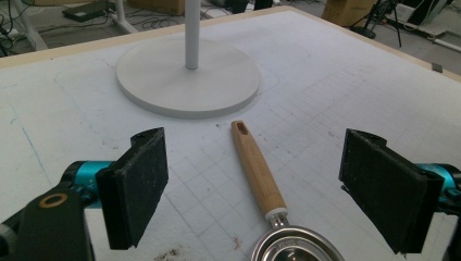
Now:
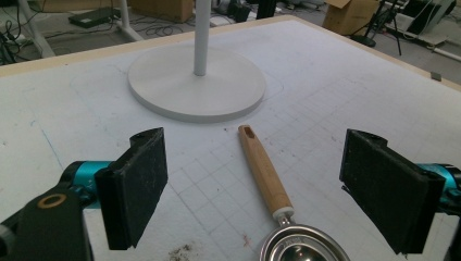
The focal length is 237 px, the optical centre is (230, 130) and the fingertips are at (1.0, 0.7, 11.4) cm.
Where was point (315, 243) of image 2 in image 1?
[310, 245]
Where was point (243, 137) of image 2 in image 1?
[235, 134]
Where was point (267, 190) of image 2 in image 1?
[260, 189]
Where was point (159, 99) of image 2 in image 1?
[148, 94]
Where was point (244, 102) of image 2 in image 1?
[237, 97]
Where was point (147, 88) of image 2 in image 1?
[136, 83]
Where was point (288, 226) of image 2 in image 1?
[281, 228]
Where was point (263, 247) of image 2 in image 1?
[255, 250]
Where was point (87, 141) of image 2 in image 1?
[71, 140]
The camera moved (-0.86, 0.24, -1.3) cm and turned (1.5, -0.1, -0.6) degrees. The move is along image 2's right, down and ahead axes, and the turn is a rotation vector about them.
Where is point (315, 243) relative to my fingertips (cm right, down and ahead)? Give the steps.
Match in image 1: (310, 245)
Lens distortion: small
Without the rotation = (310, 245) rotated by (-1.5, 0.1, 0.6) degrees = (310, 254)
Parallax in y = 254 - 243 = 11 px
Pixels from centre = 254 - 130 = 124 px
Depth = (focal length * move down - pixels from centre * move ahead) / parallax = (237 * 0.24 - 124 * (-1.3)) / 11 = (56.88 - (-161.2)) / 11 = 218.08 / 11 = 19.8 cm
Right of the camera = (x - centre x) * depth / focal length = (315 - 230) * 19.8 / 237 = 7.1 cm
Down from the camera = (y - centre y) * depth / focal length = (243 - 130) * 19.8 / 237 = 9.4 cm
Offset = (right, down, depth) - fingertips = (7.1, 9.4, 19.8) - (1.0, 0.7, 11.4) = (6.1, 8.7, 8.4) cm
Between the fingers? no
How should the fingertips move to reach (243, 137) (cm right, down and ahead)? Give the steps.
Match in image 1: (235, 134)
Lens distortion: small
Without the rotation = (235, 134) rotated by (-1.5, 0.1, 0.6) degrees = (235, 140)
Parallax in x = 235 - 243 = -8 px, too small to triangulate
Depth by eye: about 28.0 cm
Right of the camera = (x - centre x) * depth / focal length = (243 - 230) * 28.0 / 237 = 1.5 cm
Down from the camera = (y - centre y) * depth / focal length = (137 - 130) * 28.0 / 237 = 0.8 cm
Offset = (right, down, depth) - fingertips = (1.5, 0.8, 28.0) - (1.0, 0.7, 11.4) = (0.5, 0.1, 16.6) cm
Between the fingers? no
